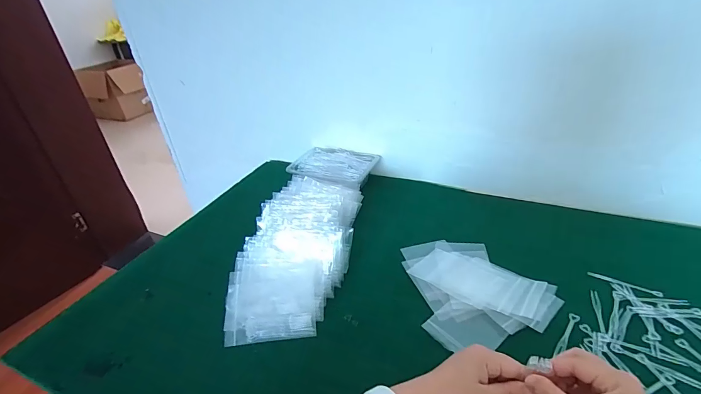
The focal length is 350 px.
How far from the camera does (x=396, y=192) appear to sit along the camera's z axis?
708 millimetres

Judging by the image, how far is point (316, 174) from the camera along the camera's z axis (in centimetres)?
72.2

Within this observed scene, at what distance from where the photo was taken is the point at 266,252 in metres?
0.53

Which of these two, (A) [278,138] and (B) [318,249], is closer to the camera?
(B) [318,249]

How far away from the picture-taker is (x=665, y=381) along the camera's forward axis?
382 millimetres

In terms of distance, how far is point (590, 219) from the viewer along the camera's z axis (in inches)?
23.42

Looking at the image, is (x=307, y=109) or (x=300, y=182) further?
(x=307, y=109)

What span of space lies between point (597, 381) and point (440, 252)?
28.7cm

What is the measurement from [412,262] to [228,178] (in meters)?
0.80

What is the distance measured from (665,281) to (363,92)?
3.109 feet

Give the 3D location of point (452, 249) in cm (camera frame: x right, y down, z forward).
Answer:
(16.8, 8.6, 58.2)

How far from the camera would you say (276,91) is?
112.9 centimetres

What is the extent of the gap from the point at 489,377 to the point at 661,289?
315mm

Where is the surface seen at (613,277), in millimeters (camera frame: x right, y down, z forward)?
(376, 116, 507)

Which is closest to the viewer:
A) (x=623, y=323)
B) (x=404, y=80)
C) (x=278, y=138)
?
(x=623, y=323)

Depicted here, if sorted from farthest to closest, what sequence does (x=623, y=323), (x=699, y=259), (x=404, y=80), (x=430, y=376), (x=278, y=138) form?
(x=278, y=138) → (x=404, y=80) → (x=699, y=259) → (x=623, y=323) → (x=430, y=376)

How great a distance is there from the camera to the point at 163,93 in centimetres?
95.0

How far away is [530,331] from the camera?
444 millimetres

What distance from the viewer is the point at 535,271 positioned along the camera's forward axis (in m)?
0.53

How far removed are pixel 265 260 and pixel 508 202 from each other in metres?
0.45

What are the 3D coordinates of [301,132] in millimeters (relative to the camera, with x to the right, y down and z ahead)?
(-173, -227, 1245)

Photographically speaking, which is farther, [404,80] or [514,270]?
[404,80]
